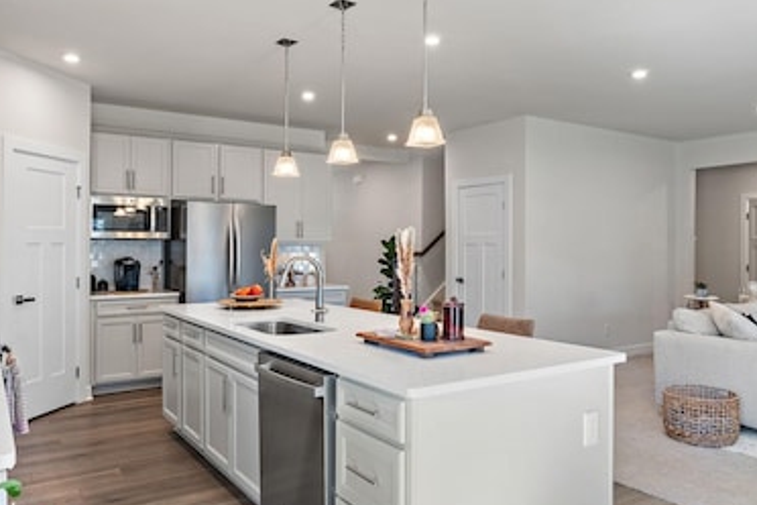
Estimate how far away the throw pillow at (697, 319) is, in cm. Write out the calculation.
Edges: (668, 323), (718, 329)
Real size ≈ 37.4 cm
Size in pixels = sqrt((718 - 668)^2 + (329 - 323)^2) = 50 px
Focal length ≈ 620 px
Depth = focal length * real size / size in pixels = 620 * 37.4 / 50 = 463.8 cm
